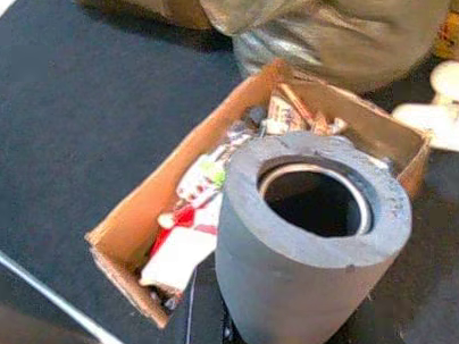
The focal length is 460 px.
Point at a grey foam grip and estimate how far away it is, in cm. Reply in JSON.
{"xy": [293, 283], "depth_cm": 6.2}
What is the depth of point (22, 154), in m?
1.14
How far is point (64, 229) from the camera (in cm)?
100.8
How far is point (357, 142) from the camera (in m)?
0.81
